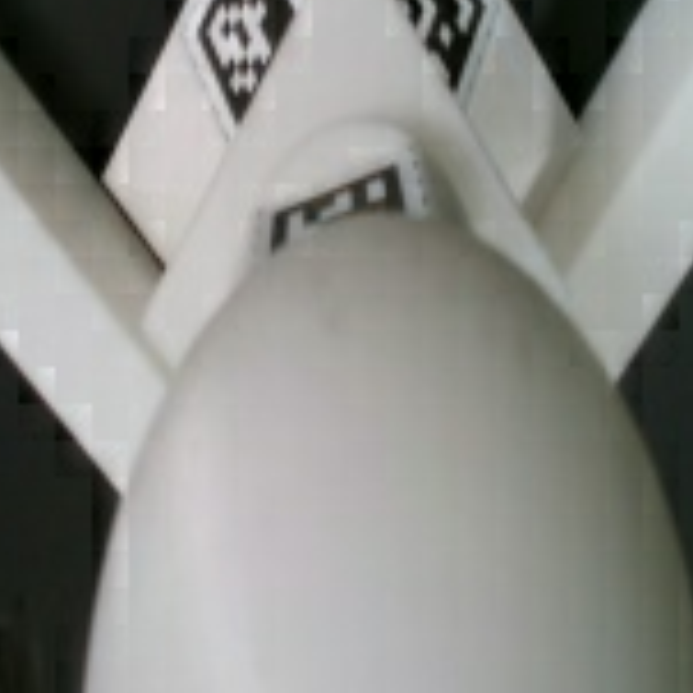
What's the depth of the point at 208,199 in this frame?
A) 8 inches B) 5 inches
B
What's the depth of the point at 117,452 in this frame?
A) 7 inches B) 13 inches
A
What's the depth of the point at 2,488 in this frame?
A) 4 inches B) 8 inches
B
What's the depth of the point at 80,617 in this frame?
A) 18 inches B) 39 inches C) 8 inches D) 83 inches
C
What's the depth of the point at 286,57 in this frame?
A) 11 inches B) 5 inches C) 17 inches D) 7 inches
B
